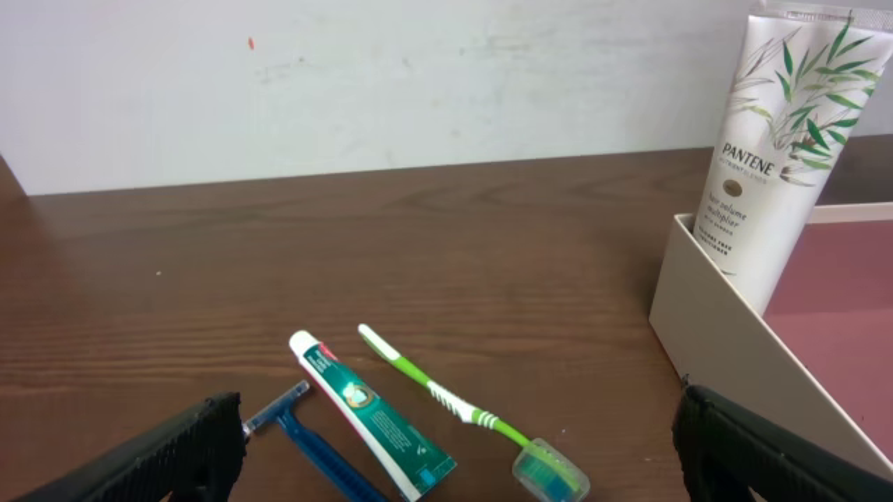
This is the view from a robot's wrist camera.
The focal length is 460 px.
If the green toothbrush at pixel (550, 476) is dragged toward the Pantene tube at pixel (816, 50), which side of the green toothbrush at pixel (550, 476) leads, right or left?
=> right
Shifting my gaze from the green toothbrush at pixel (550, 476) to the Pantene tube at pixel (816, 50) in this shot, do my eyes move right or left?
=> right
